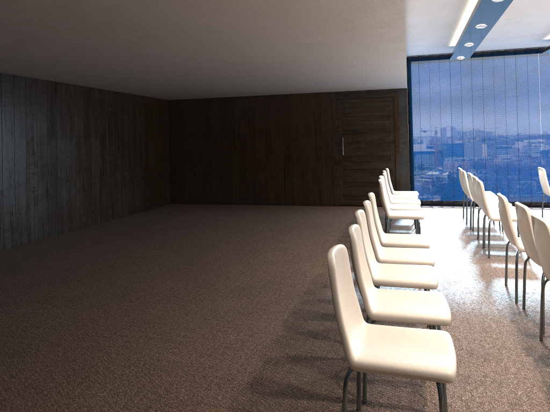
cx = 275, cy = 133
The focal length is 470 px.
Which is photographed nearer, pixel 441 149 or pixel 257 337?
pixel 257 337

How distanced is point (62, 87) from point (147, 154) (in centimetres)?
286

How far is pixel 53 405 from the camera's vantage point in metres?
2.57

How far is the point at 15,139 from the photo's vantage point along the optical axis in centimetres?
677

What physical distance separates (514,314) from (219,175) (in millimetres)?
7768

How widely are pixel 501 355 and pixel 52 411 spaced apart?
269 cm

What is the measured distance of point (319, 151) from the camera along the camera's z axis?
10.2m

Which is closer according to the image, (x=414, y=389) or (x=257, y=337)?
(x=414, y=389)

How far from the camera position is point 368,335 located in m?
2.29

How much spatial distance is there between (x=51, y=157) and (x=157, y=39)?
12.7 feet

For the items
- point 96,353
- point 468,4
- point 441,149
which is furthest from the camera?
point 441,149

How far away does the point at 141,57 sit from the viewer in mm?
5614

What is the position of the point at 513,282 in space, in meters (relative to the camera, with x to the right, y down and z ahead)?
(2.31, 1.44, 4.56)

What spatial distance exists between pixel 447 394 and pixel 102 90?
7748 mm

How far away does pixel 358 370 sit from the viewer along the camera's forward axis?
78.7 inches

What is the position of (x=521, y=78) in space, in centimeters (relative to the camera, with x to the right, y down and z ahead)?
(489, -109, 933)

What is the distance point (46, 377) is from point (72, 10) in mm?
2562

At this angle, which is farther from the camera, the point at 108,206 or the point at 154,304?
the point at 108,206

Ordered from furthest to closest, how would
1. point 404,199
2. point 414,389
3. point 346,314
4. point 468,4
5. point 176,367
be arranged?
point 404,199, point 468,4, point 176,367, point 414,389, point 346,314

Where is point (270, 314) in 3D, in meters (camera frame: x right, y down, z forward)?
(-0.04, 1.48, 3.86)

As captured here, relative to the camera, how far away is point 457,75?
9.66 m

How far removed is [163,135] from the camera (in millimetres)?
10853

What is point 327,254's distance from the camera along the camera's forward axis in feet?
7.09
